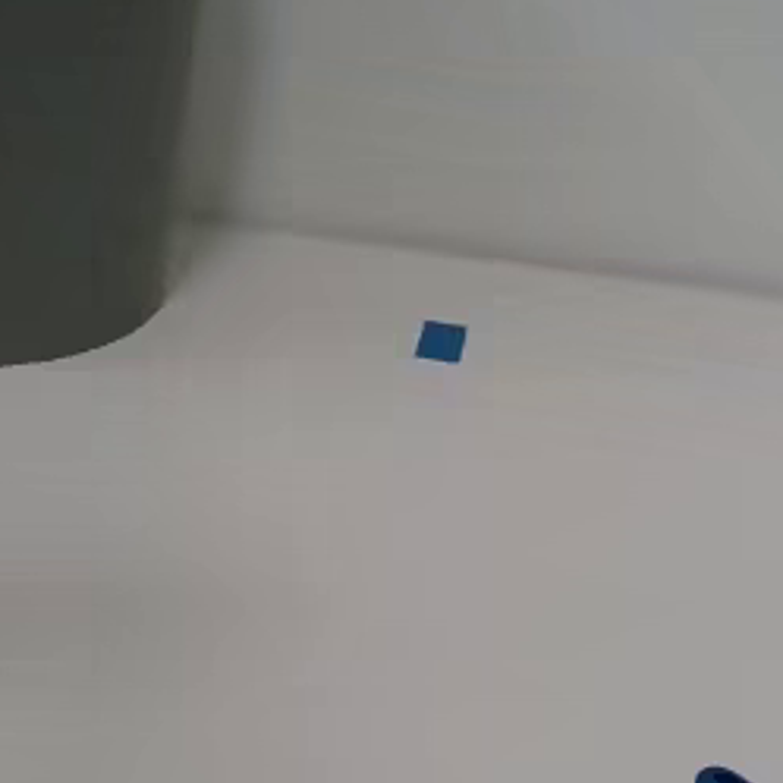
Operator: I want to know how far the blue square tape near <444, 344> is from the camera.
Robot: 520 millimetres
